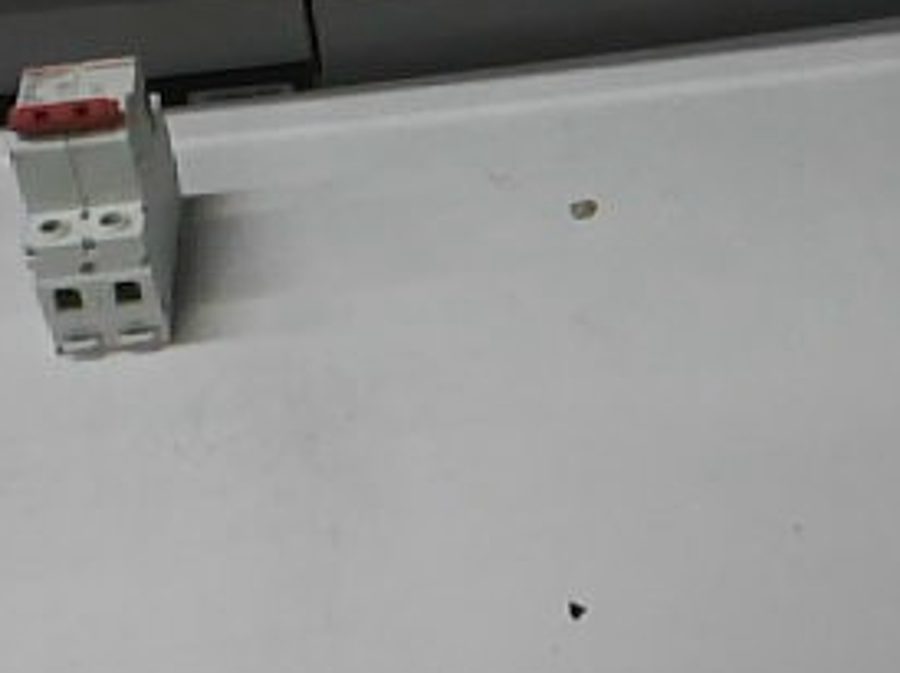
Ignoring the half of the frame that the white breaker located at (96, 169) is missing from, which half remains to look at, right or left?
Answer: left
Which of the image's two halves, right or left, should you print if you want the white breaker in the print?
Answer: left
